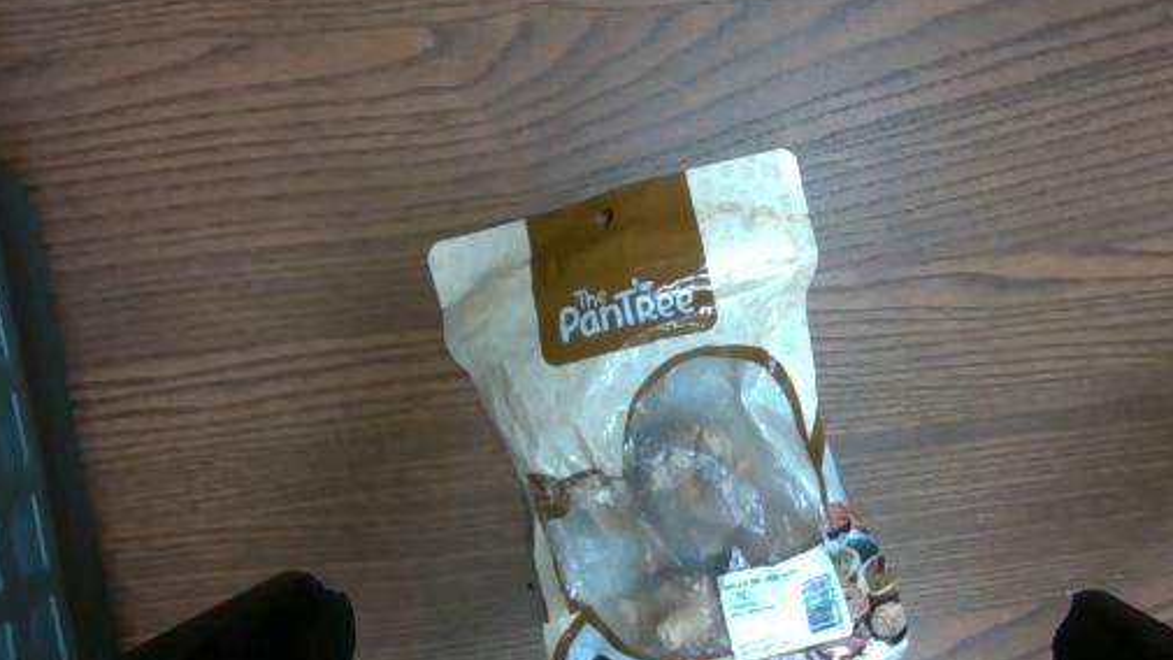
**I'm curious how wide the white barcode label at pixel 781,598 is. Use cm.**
Probably around 4.7 cm.

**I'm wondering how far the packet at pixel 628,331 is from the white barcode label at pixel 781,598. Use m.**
Roughly 0.123 m in a straight line.

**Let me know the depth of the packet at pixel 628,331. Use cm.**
It's roughly 29.0 cm from the lens.

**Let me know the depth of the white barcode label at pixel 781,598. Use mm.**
Approximately 301 mm.

